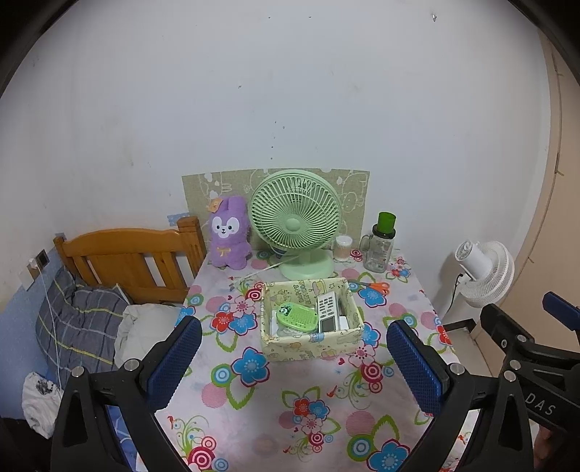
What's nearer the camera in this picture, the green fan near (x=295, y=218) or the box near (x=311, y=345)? The box.
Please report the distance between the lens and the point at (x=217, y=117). 0.539 meters.
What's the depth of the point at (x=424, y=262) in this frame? 0.865 meters.
